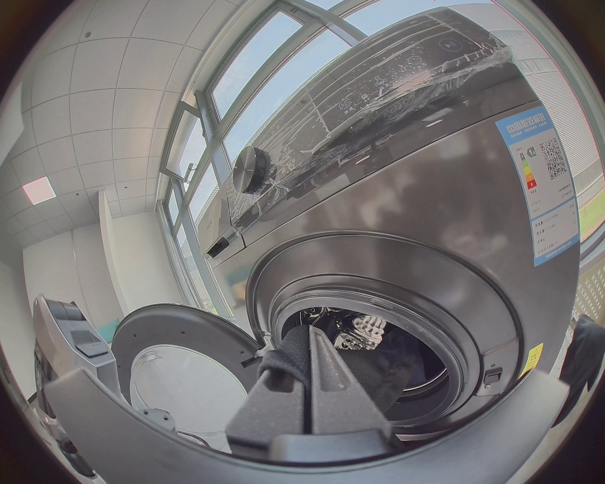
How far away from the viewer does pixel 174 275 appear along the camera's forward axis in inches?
116.44

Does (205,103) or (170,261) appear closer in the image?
(205,103)

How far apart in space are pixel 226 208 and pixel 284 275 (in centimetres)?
14.2

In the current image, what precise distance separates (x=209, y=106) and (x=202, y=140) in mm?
433

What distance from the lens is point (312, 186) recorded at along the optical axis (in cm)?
14.9

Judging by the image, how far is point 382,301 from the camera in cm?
14.7

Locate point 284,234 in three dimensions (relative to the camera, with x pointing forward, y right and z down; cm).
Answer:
(19.0, -2.2, -0.8)

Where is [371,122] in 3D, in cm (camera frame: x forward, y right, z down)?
(10.0, 5.0, -8.8)

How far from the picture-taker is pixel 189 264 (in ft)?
9.670

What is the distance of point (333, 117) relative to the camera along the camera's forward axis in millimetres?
115

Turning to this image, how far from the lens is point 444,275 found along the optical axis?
0.350ft

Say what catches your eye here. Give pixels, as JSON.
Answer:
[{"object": "cloth", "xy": [287, 356]}]

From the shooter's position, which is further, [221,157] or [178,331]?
[221,157]

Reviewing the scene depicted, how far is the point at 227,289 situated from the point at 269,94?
145.3cm

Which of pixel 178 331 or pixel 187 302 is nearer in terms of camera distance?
pixel 178 331

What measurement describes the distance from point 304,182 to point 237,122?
1.714 metres

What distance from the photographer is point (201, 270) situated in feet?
7.481

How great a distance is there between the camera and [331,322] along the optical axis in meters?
0.528
